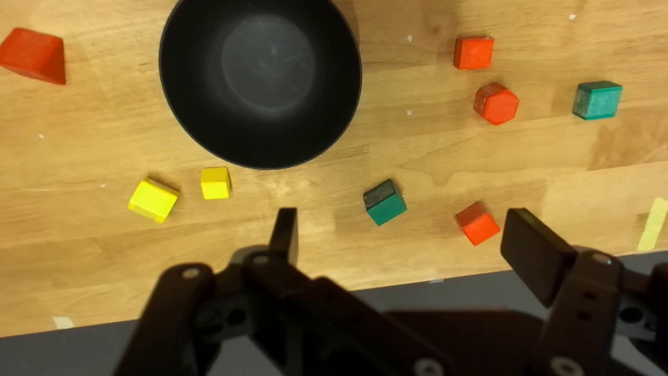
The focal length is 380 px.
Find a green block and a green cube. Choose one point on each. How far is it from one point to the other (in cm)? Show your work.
Green block: pixel (383, 200), depth ≈ 43.2 cm
Green cube: pixel (599, 94), depth ≈ 39.4 cm
Offset across the image ≈ 24.3 cm
Depth offset = 43.2 - 39.4 = 3.8 cm
Distance = √(offset across the image² + depth offset²) = √(24.3² + 3.8²) = 24.6 cm
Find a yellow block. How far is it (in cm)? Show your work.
Pixel: (154, 197)
Opposite edges: (135, 191), (171, 208)
Size in the image = √((171 - 135)² + (208 - 191)²) = 40 px
True size ≈ 4.1 cm
Depth = focal length × true size / size in the image = 380 × 4.1 / 40 = 38.9 cm
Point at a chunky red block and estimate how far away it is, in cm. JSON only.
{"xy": [31, 48], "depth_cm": 34.4}
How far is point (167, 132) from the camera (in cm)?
41.3
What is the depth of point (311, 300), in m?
0.09
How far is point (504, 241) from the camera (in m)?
0.16
